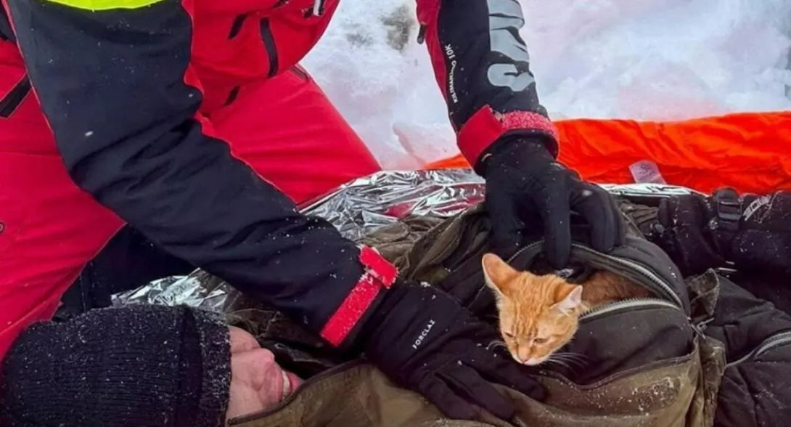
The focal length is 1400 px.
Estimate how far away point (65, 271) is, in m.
1.927
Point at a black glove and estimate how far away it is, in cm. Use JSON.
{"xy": [443, 352], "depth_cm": 168.3}
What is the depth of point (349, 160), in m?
2.336
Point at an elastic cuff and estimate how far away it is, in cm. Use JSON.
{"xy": [501, 128], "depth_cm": 197.6}
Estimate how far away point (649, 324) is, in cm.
164.5
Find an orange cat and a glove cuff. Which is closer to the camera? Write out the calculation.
Orange cat: at (546, 306), depth ~ 167.0 cm
Glove cuff: at (516, 146), depth ~ 195.3 cm
Comparison: 167.0 < 195.3
Closer: orange cat
